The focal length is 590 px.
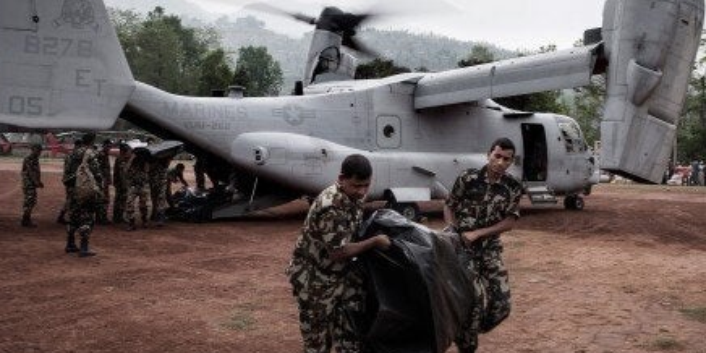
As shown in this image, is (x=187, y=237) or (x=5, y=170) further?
(x=5, y=170)

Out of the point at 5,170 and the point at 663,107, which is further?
the point at 5,170

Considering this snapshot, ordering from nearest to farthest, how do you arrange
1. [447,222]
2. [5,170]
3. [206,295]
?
[447,222]
[206,295]
[5,170]

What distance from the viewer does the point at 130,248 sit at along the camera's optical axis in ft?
35.4

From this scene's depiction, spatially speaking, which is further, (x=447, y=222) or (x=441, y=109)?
(x=441, y=109)

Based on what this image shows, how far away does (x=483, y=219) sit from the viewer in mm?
4634

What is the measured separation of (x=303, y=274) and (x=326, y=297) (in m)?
0.21

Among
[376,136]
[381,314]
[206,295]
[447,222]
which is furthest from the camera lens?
[376,136]

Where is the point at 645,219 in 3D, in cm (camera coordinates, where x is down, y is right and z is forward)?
(120, 817, 1607)

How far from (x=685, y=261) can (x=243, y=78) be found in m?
48.6

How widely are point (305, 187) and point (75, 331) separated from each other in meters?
7.58

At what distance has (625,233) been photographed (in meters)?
12.9

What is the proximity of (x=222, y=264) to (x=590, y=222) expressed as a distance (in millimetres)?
9917

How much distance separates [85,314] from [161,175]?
7341 millimetres

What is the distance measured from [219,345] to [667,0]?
30.9ft

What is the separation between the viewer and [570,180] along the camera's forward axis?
16964 millimetres

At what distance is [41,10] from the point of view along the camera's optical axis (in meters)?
11.2

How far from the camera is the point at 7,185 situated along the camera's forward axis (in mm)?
26156

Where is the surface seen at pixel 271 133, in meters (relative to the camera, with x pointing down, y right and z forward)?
(-0.97, -1.82, 13.35)

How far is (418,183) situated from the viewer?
571 inches

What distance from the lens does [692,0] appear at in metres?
10.3

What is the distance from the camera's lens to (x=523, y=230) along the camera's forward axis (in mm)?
13419

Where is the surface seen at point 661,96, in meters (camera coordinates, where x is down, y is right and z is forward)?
(-1.44, 5.58, 10.27)
